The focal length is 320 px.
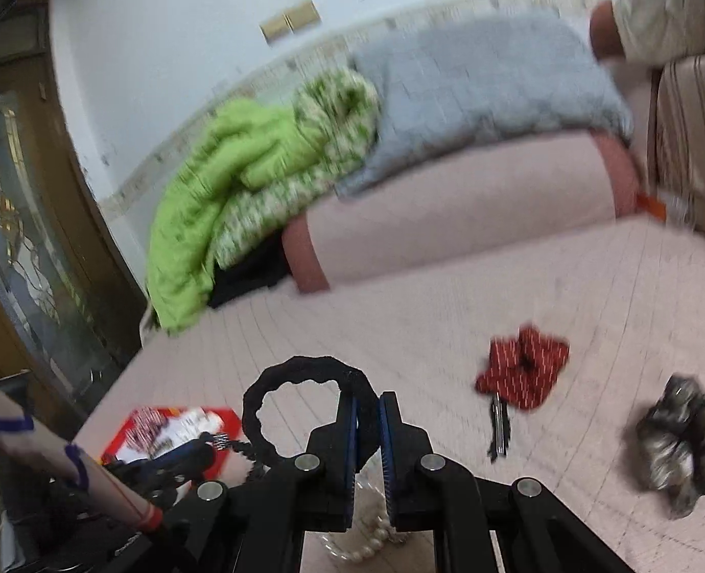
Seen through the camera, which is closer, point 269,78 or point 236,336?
point 236,336

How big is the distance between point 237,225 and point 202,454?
2.092 feet

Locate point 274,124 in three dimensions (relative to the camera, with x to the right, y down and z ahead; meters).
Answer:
(-0.197, -0.409, 0.698)

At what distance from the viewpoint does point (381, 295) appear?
541mm

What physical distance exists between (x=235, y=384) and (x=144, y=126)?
42.97 inches

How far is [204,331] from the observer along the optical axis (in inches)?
26.87

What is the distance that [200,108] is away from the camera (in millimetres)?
837

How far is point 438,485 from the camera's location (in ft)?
0.210

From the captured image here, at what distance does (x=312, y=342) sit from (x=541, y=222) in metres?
0.471

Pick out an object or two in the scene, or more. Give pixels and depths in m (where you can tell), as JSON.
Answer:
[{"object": "red dotted scrunchie", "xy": [524, 370], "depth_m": 0.246}, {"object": "grey-black scrunchie", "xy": [685, 452]}, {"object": "dark hair clip", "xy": [499, 429], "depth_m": 0.227}, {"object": "black wavy hair ring", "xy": [297, 375]}, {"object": "pearl bracelet", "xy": [363, 544]}]

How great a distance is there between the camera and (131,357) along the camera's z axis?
104.6 centimetres

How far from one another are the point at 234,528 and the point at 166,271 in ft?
2.703

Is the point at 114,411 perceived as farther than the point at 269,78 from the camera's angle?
No

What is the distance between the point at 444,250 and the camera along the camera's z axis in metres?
0.581

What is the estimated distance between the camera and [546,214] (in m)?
0.500

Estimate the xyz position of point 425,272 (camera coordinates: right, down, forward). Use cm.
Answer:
(13.2, -2.6, 55.8)

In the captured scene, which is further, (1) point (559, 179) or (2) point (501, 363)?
(1) point (559, 179)

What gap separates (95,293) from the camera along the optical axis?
3.137ft
